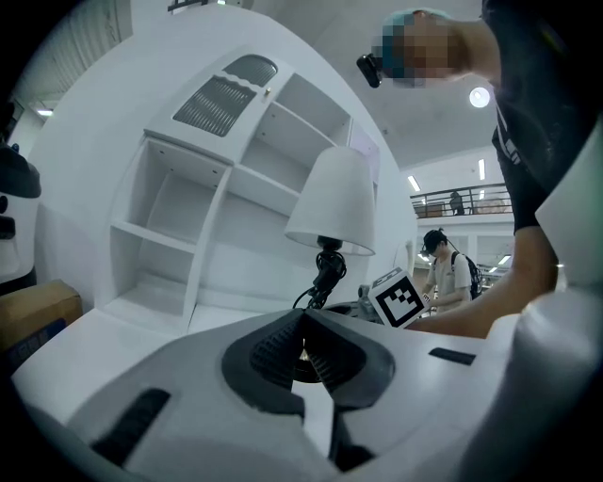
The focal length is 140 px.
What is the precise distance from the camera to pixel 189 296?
0.304m

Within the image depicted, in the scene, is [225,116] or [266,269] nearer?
[225,116]

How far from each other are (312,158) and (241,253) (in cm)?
57.6

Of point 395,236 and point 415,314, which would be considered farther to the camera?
point 395,236

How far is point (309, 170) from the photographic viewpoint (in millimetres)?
761

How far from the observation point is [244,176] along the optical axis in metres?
0.394

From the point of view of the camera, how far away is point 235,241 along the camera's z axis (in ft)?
1.893

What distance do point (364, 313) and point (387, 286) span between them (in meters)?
0.054

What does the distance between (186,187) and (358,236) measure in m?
0.625

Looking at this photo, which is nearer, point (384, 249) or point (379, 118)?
point (384, 249)

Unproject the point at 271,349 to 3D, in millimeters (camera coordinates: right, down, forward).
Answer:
(-17, 61, 67)

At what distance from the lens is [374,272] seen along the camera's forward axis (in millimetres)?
1090

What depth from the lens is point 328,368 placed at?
0.069 metres

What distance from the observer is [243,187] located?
1.576 ft

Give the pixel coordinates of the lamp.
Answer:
(332, 202)

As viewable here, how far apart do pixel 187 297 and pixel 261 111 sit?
0.606 meters

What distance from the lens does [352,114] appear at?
97.8 centimetres

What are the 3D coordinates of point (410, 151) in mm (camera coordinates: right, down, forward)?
(3651, -3013, 3643)
